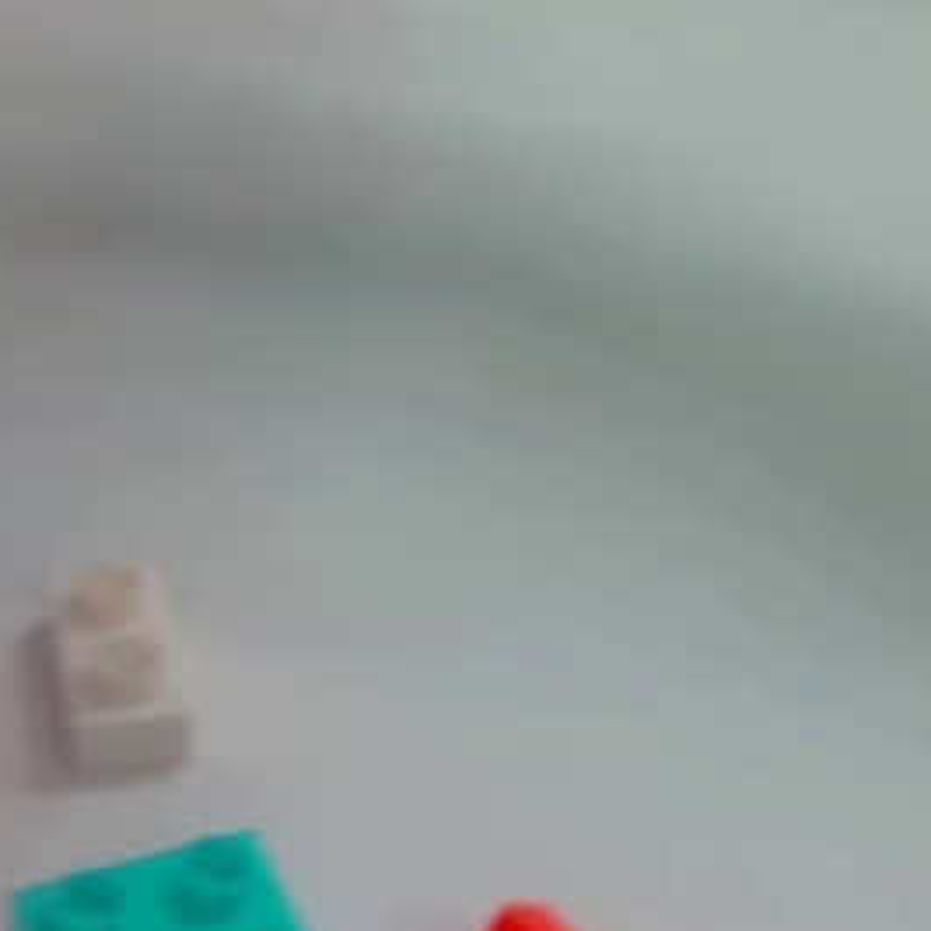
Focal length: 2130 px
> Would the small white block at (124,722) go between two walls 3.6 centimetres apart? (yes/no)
Yes.
